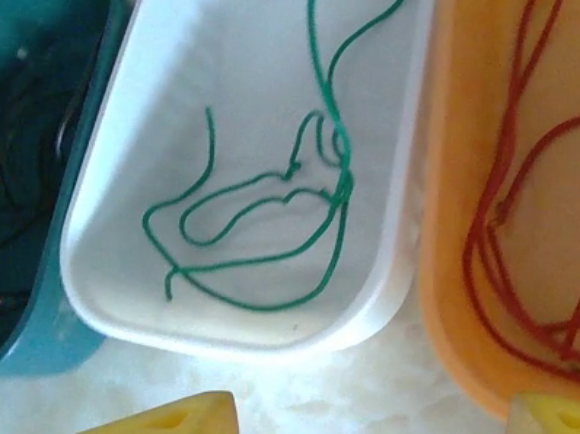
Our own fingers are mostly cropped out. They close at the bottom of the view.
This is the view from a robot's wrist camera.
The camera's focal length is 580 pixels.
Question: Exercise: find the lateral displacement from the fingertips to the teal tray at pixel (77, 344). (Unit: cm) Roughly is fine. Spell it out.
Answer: Left fifteen centimetres

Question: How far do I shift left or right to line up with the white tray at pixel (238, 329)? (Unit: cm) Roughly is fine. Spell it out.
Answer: Left seven centimetres

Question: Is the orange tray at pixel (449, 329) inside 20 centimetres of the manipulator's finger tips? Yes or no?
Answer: Yes

